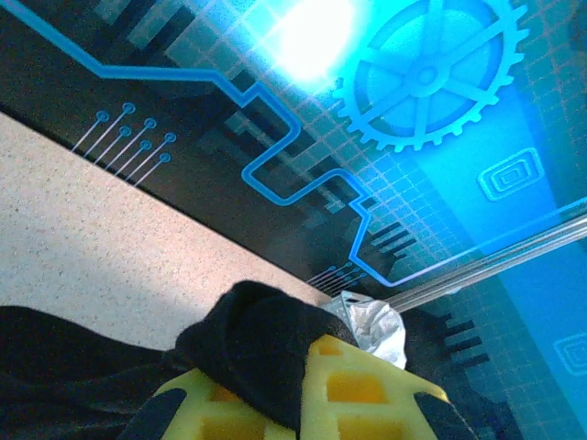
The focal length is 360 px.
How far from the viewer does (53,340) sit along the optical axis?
1.329 feet

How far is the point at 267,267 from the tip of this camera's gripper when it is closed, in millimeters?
750

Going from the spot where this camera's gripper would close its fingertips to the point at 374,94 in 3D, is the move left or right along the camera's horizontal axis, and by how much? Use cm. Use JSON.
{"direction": "right", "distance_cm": 12.5}

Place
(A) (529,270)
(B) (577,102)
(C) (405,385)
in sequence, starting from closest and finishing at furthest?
(C) (405,385), (B) (577,102), (A) (529,270)

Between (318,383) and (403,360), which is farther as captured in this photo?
(403,360)

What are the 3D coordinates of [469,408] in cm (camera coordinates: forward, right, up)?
(83.3, 41.4, -44.5)

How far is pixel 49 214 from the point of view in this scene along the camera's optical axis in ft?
1.570

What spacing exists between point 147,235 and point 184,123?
0.196m

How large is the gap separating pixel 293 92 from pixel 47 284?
16.51 inches

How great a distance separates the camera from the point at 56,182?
0.509 metres

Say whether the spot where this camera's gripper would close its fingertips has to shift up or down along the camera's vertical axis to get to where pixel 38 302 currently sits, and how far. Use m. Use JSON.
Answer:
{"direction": "down", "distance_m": 0.064}

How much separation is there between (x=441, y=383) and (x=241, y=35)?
2.952 ft

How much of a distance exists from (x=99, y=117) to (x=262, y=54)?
0.261 metres

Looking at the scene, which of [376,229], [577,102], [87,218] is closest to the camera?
[87,218]

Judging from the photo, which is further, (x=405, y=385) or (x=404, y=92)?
(x=404, y=92)

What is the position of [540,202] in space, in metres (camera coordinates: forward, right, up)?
(0.794, 0.556, 0.039)

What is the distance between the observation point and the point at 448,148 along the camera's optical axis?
65.3 centimetres

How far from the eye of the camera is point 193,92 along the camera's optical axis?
1.698ft

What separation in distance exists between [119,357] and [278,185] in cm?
38.0

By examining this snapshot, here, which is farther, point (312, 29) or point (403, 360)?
point (403, 360)

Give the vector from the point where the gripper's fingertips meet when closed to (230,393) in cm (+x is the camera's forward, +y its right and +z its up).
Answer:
(-2.7, -1.3, 0.2)

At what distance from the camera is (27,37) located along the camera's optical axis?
43.7 centimetres

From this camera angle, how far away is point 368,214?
0.770m

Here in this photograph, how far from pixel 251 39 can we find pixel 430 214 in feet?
1.739

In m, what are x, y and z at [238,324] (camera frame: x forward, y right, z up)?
(0.083, -0.013, -0.024)

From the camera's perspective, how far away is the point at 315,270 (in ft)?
2.984

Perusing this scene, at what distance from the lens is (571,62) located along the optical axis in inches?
21.57
